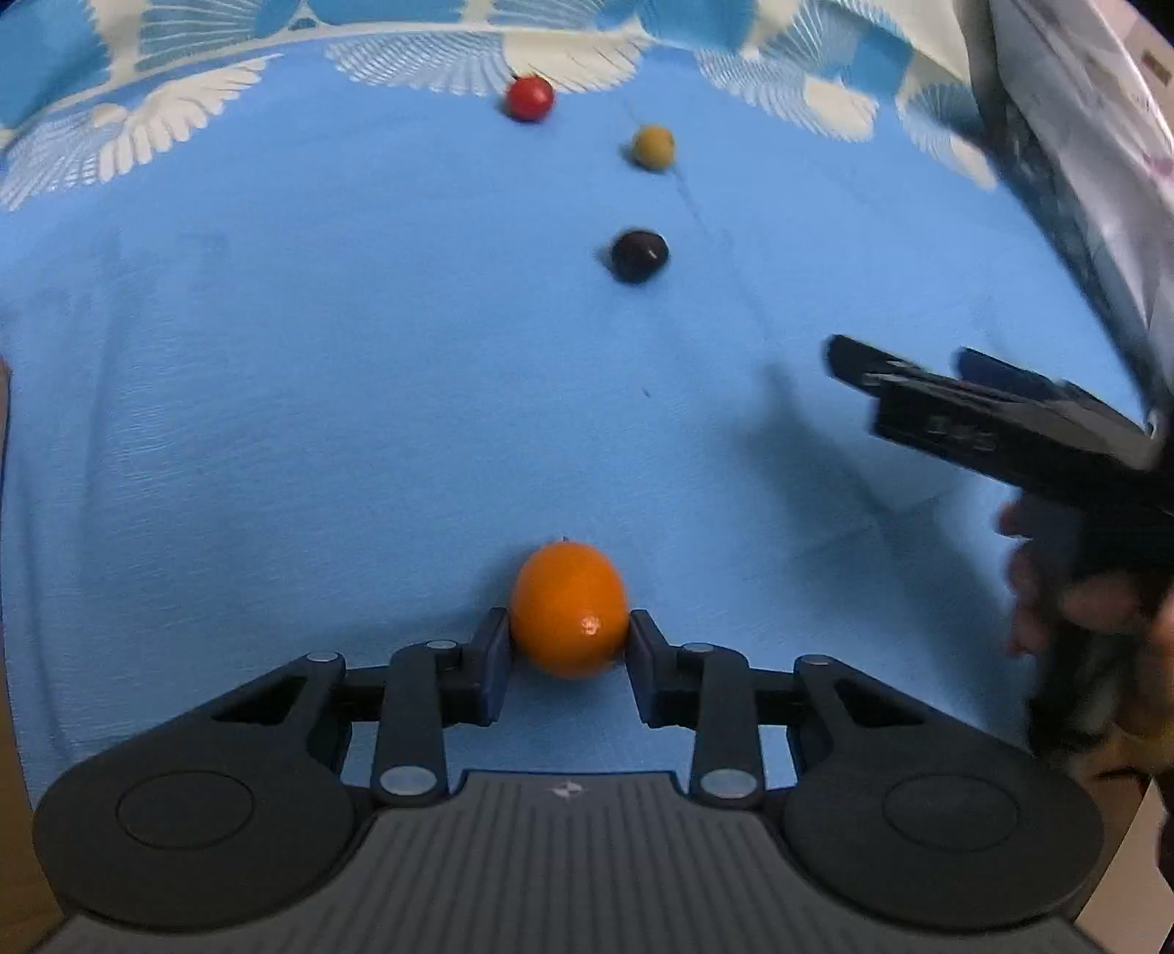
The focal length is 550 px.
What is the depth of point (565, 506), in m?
0.18
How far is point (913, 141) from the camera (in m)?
0.45
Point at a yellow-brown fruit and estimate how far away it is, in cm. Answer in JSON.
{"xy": [652, 146], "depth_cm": 26.6}
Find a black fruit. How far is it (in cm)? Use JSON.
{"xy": [640, 255], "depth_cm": 22.9}
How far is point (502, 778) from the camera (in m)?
0.06
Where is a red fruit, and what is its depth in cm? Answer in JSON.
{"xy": [529, 98], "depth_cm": 26.4}
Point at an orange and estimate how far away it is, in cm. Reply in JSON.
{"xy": [569, 616], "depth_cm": 13.2}
